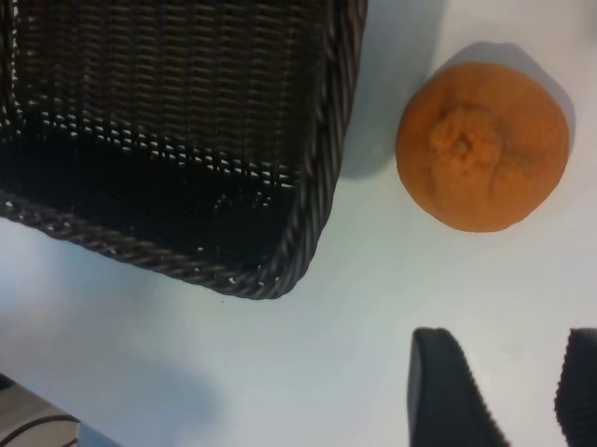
Prompt: How far away does the orange at (482, 143) sit from the point where this was shot in centimetres? A rough figure will do.
Response: Along the camera's viewing axis, the orange at (482, 143) is 25 centimetres out.

Prompt: Could you estimate how far the spot at pixel (522, 343) is from the camera in centimetres? A rough figure will do.
Response: The spot at pixel (522, 343) lies at roughly 31 centimetres from the camera.

Prompt: Tell me the distance from the viewpoint to the spot at pixel (213, 22). (Unit: centimetres) A rough figure will do.
Response: Looking through the camera, the spot at pixel (213, 22) is about 37 centimetres away.

Prompt: Between the spot at pixel (38, 318) and the spot at pixel (250, 31), which is nearer the lens?
Response: Of the spot at pixel (250, 31) and the spot at pixel (38, 318), the camera is closer to the spot at pixel (250, 31).

Prompt: need distance the spot at pixel (38, 318) to the orange at (482, 143)
(Unit: centimetres) A rough figure will do.
Response: The vector from the spot at pixel (38, 318) to the orange at (482, 143) has a length of 44 centimetres.

Prompt: So how far away from us is the spot at pixel (404, 307) in this picture in centimetres? A rough figure will do.
Response: From where the picture was taken, the spot at pixel (404, 307) is about 34 centimetres away.

Prompt: Is the spot at pixel (35, 329) more remote from the camera than the spot at pixel (556, 250)? (Y/N)
Response: Y

Prompt: Now find how far the spot at pixel (213, 22) is from the spot at pixel (35, 329). (Unit: centimetres) A rough figure will do.
Response: The 3D distance between the spot at pixel (35, 329) and the spot at pixel (213, 22) comes to 35 centimetres.

